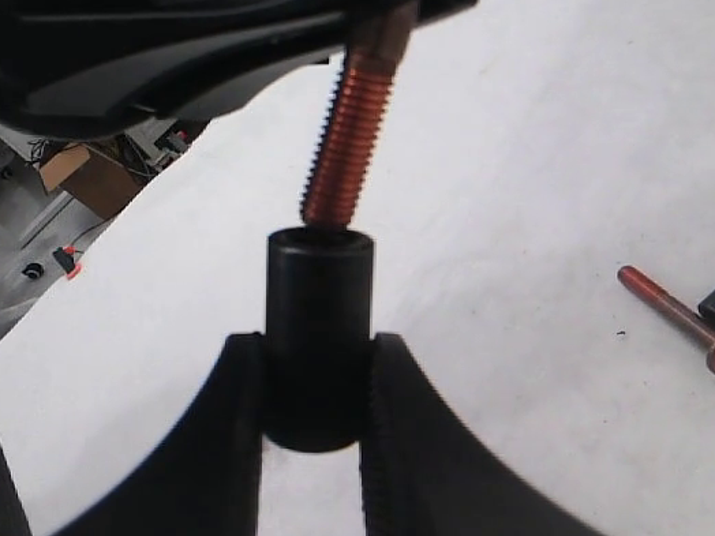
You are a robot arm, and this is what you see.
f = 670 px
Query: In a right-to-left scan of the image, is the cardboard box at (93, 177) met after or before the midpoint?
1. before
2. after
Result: 2.
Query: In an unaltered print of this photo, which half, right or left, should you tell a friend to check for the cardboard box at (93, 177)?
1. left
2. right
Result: 1.
